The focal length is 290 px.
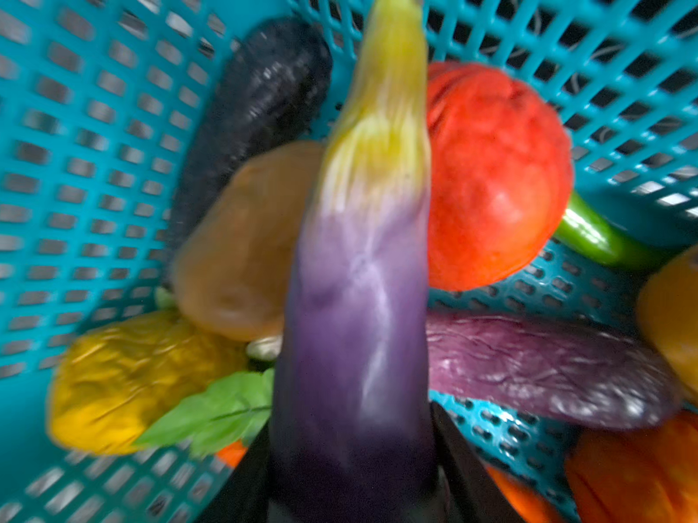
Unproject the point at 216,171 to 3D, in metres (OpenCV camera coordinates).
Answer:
(-0.058, -0.037, 0.130)

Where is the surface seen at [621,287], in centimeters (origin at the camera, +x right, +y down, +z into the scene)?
(13.1, 1.2, 13.5)

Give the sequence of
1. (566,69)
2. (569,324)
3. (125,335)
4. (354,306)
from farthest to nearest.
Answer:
(125,335), (569,324), (566,69), (354,306)

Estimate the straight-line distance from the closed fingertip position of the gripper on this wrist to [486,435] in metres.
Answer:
0.100

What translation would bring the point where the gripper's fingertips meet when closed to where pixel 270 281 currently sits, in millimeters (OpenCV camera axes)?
(-31, -42, 10)

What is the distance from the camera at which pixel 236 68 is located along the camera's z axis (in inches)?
4.86

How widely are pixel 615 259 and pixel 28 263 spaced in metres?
0.235

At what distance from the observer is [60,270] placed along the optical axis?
0.406 ft

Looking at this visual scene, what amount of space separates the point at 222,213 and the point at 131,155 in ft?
0.179

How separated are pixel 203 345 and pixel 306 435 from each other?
87 millimetres

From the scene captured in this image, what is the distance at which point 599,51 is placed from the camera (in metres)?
0.084

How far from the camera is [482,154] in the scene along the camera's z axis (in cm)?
7.6

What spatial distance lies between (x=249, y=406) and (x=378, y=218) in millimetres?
110

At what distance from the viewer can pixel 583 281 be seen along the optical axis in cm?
13.8

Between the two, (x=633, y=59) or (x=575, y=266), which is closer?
(x=633, y=59)

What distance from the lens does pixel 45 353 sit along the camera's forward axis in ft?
0.436

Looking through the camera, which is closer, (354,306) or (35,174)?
(354,306)

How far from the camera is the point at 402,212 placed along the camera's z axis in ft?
0.204

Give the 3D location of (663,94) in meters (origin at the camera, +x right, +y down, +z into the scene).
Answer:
(0.096, -0.048, 0.084)

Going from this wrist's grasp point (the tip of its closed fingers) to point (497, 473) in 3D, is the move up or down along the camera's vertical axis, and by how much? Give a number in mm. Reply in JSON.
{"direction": "down", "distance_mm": 51}

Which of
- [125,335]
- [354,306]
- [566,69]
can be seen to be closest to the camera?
[354,306]

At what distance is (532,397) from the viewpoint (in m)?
0.109

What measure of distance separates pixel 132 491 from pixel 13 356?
0.237 ft

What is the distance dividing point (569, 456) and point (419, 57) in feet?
0.568

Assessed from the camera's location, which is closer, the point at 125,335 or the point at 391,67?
the point at 391,67

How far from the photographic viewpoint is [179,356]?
12.9 cm

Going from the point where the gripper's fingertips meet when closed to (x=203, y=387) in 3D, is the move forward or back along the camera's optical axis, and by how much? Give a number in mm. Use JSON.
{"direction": "forward", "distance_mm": 30}
